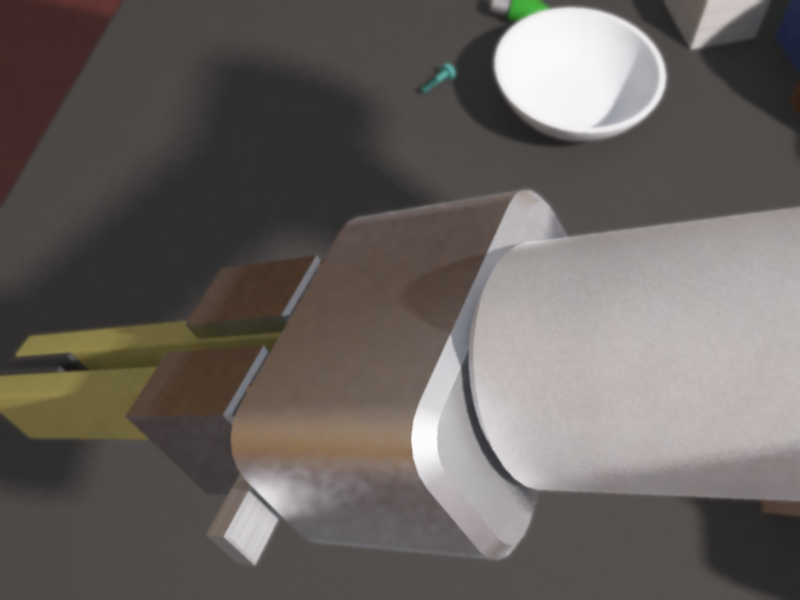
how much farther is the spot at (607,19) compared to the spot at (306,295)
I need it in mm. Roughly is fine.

407 millimeters

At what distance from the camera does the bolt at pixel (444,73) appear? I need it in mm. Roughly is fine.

620 millimeters

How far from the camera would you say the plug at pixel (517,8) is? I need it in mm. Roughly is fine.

641 millimeters

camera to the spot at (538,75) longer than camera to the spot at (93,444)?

yep

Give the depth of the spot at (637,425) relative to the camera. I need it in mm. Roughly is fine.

153 millimeters

